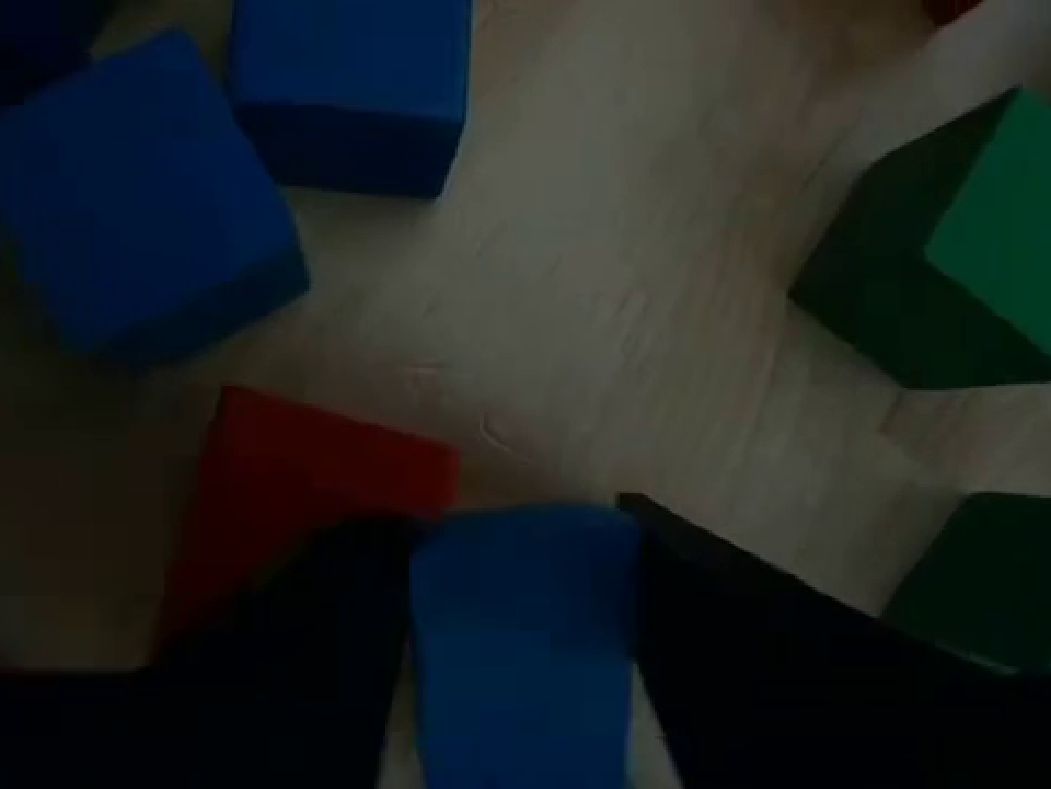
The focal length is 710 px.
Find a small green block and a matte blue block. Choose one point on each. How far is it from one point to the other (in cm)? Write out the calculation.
Small green block: at (966, 275), depth ≈ 9.7 cm
Matte blue block: at (349, 66), depth ≈ 8.7 cm
Gap in the image plane ≈ 8.7 cm
Depth gap = 9.7 - 8.7 = 1.0 cm
Distance = √(gap in the image plane² + depth gap²) = √(8.7² + 1.0²) = 8.8 cm
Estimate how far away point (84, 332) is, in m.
0.080
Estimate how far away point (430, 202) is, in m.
0.115
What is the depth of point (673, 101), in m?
0.121
